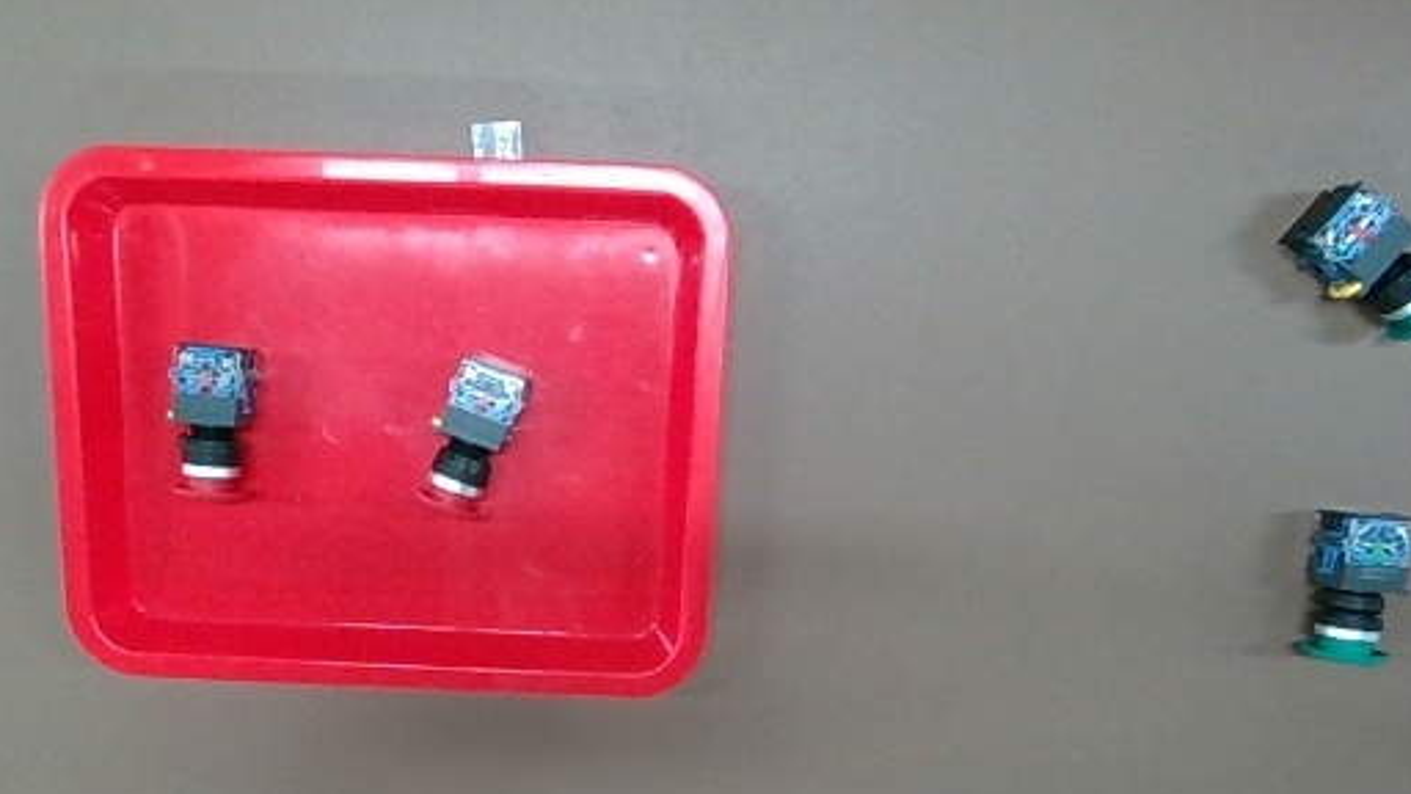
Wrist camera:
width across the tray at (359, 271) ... 0.33m.
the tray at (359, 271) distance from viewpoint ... 0.54m.
